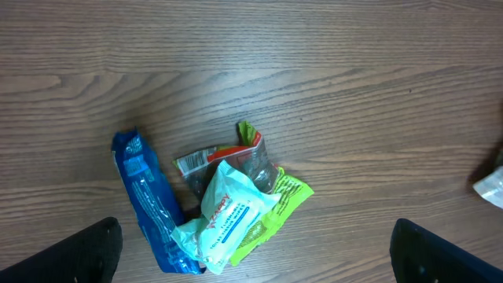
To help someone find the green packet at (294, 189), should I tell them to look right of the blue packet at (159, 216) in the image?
yes
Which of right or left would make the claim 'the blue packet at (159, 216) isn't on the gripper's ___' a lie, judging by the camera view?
left
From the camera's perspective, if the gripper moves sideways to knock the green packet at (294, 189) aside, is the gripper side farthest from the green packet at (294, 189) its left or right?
left
